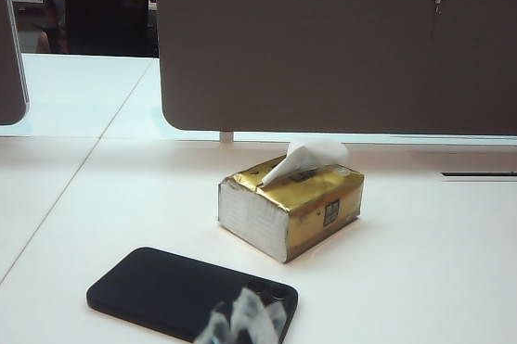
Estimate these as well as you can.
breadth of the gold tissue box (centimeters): 9.3
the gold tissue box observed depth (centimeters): 38.9
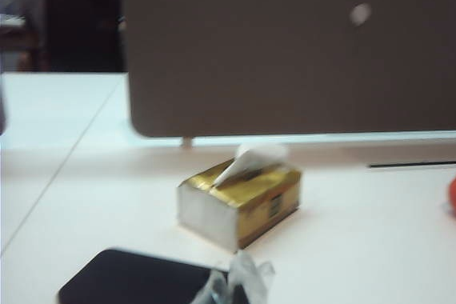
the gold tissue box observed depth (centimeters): 39.6
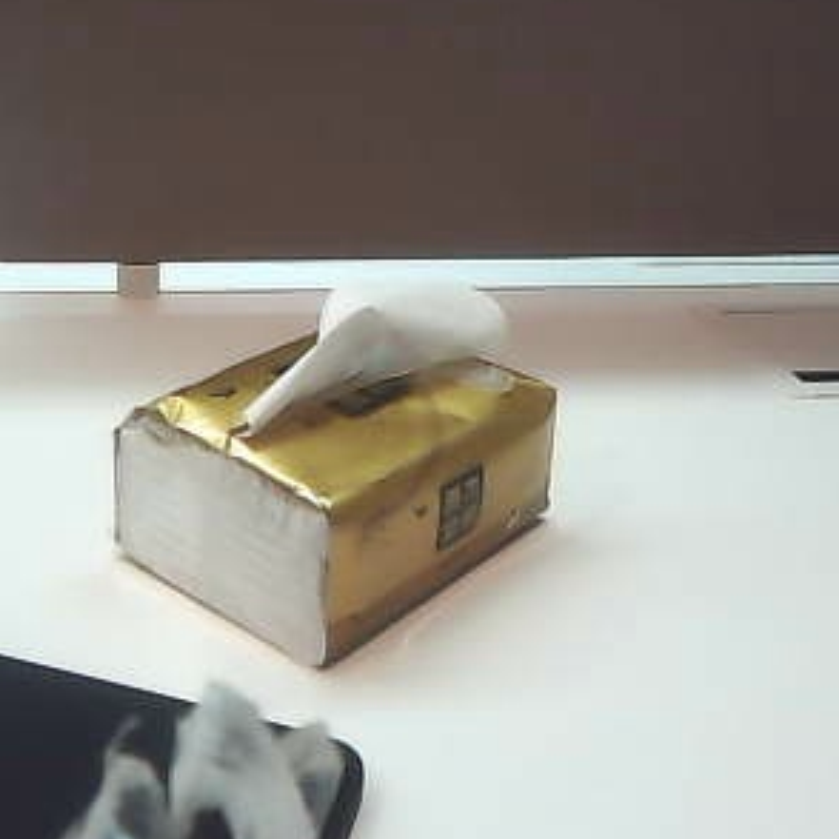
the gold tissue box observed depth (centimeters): 39.4
